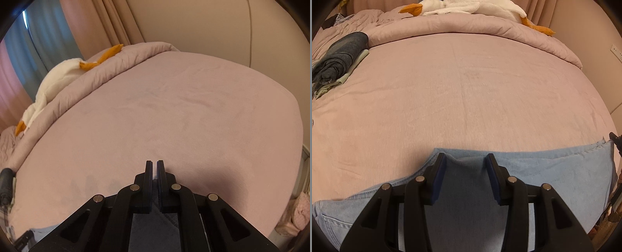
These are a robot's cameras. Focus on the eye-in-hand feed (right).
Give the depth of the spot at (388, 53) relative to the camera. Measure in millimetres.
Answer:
About 253 millimetres.
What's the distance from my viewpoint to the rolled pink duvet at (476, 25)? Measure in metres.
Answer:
Roughly 0.333 metres.
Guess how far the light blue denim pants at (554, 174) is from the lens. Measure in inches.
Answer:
About 4.9 inches.
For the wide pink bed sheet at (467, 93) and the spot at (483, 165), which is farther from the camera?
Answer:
It's the wide pink bed sheet at (467, 93).
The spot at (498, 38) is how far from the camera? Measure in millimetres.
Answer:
365 millimetres, roughly.
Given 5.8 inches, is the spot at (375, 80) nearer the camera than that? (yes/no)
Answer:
No.
